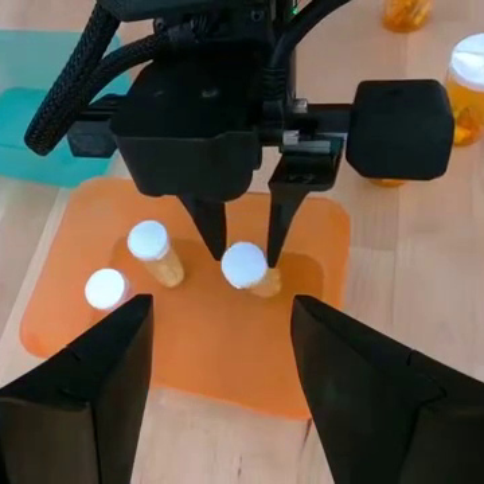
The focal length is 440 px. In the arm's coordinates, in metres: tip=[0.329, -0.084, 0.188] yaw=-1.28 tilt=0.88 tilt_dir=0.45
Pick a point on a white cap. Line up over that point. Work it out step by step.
White cap: at (244, 264)
Where the gripper would land: (253, 426)
Error right in the picture ≈ 0.003 m
Error up in the picture ≈ 0.083 m
Picture right, in the arm's axes = (cos(yaw), sin(yaw)) = (cos(-1.28), sin(-1.28)) = (0.287, -0.958)
Picture up, in the arm's axes = (-sin(yaw), cos(yaw)) = (0.958, 0.287)
Move = error right × picture right + error up × picture up = 0.003 × (0.287, -0.958) + 0.083 × (0.958, 0.287) = (0.080, 0.021) m
Goal = tip + move = (0.329, -0.084) + (0.080, 0.021) = (0.409, -0.063) m
Length of the move = √(0.080² + 0.021²) = 0.083 m
Lined up before moving (within 0.02 m)? 0.083 ≥ 0.02, so no
